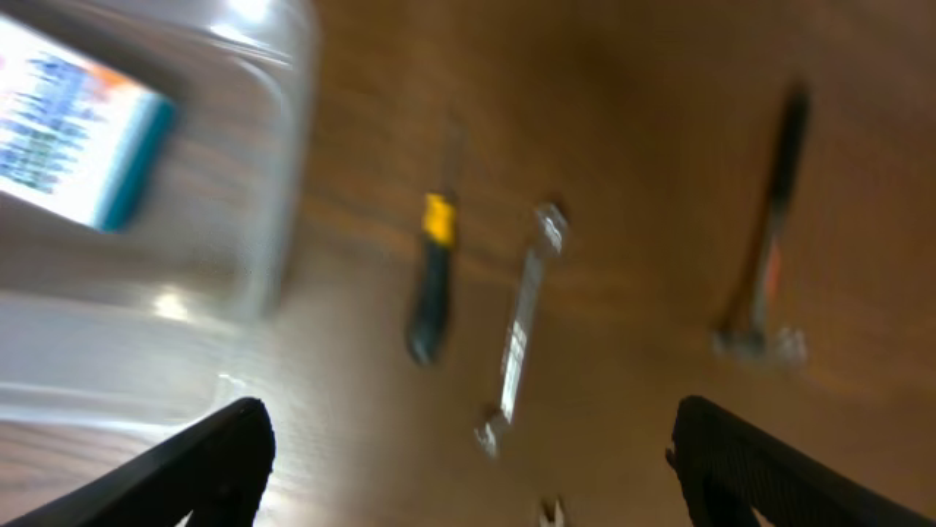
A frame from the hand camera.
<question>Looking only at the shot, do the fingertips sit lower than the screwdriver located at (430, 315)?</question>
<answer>Yes.</answer>
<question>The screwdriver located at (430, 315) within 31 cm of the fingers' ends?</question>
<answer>yes</answer>
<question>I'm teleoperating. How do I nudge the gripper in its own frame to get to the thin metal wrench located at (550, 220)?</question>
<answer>Using the gripper's own axes, the move from the fingertips to the thin metal wrench located at (550, 220) is 5.5 cm to the right, 3.2 cm down and 22.0 cm forward.</answer>
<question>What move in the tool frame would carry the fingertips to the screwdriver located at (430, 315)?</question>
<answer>The fingertips will meet the screwdriver located at (430, 315) after a gripper-frame move of 2.1 cm to the left, 7.8 cm down and 17.6 cm forward.</answer>
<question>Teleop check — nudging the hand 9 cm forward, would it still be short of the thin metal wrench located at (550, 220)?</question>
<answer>yes</answer>
